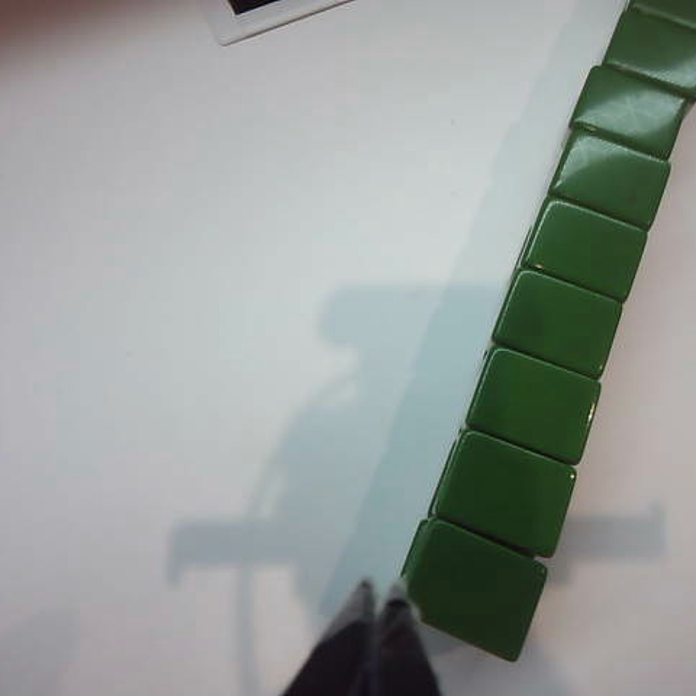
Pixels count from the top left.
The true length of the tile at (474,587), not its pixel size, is 46 millimetres.
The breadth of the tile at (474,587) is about 32 millimetres.
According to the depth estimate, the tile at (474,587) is 221 millimetres from the camera.
